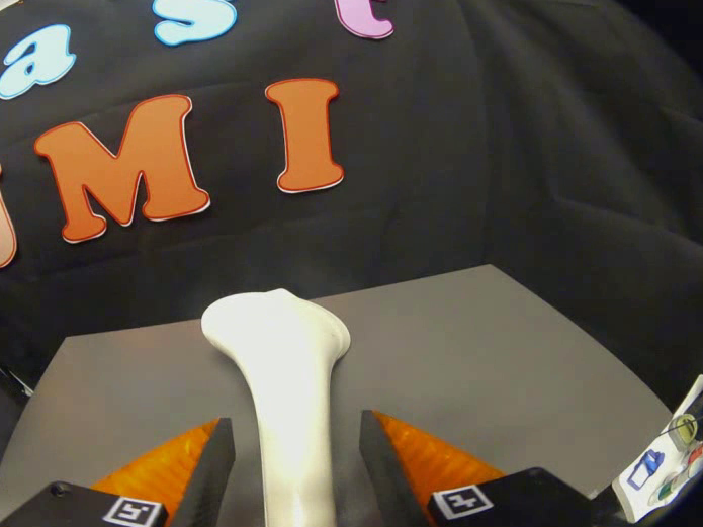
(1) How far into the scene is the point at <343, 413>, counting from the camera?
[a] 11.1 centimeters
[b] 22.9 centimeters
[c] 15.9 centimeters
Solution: b
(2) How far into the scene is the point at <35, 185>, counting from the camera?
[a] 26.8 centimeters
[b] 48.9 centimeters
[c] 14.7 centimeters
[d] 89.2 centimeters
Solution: b
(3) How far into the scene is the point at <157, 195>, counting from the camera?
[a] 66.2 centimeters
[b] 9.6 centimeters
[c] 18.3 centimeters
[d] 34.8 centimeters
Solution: a
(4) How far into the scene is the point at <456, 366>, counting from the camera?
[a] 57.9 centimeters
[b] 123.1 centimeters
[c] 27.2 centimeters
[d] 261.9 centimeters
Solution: c
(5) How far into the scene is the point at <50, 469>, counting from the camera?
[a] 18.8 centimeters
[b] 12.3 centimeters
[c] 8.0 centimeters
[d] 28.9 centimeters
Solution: b
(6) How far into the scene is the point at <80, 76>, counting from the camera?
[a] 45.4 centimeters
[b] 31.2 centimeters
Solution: a
